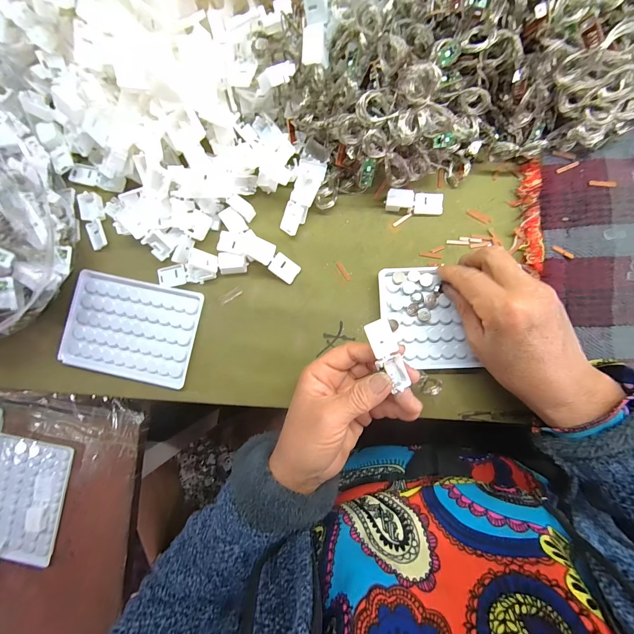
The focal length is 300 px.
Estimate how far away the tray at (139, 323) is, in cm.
29.1
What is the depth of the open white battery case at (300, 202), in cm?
28.2
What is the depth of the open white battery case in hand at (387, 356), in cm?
22.7
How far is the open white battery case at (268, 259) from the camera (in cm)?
28.5
